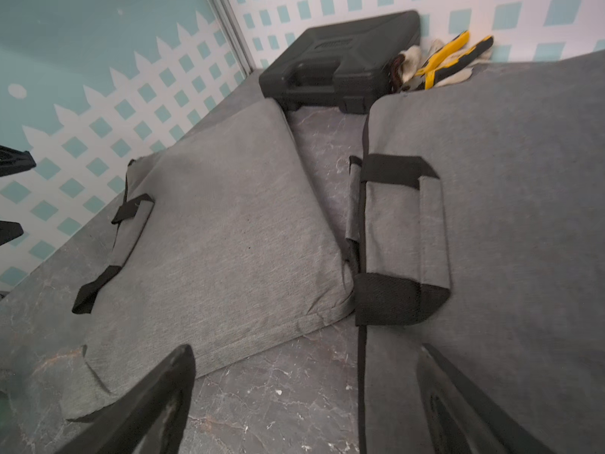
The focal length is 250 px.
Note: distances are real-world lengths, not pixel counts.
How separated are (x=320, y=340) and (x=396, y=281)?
8.6cm

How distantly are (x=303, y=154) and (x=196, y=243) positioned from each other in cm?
20.2

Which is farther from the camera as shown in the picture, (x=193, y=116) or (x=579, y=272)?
(x=193, y=116)

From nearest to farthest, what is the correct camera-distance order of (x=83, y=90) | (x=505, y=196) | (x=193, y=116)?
(x=505, y=196), (x=83, y=90), (x=193, y=116)

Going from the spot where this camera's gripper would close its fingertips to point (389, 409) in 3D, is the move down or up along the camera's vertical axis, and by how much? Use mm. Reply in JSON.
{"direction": "down", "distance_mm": 53}

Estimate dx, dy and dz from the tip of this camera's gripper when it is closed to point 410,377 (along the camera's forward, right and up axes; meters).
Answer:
(0.063, 0.066, -0.038)

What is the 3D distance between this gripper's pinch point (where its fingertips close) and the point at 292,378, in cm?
14.3

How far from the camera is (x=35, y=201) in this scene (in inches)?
20.13

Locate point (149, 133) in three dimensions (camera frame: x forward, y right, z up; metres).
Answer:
(0.622, -0.370, 0.212)

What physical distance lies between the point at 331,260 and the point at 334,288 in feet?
0.08

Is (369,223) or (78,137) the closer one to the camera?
(369,223)

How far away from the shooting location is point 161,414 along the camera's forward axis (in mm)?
80

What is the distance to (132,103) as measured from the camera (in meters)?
0.58

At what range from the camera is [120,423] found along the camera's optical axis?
6.4 cm

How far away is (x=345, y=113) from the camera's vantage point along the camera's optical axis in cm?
41.4

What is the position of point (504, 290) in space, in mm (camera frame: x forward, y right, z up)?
(169, 137, -40)

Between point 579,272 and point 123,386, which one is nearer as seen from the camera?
point 579,272

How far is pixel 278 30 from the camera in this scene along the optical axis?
2.024ft

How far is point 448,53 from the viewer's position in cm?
39.5

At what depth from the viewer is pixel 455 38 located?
40.1 centimetres

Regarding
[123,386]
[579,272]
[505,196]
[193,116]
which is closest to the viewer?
[579,272]

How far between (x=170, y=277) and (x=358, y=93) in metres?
0.34

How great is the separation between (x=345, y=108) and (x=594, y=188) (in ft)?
1.00

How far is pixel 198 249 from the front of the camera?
30.1 cm

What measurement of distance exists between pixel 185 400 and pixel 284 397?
0.472 ft

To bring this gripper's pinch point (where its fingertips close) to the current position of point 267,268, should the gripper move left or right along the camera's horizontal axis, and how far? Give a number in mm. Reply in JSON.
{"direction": "left", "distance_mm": 37}

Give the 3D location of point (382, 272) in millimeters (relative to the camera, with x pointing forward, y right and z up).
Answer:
(208, 66, -35)
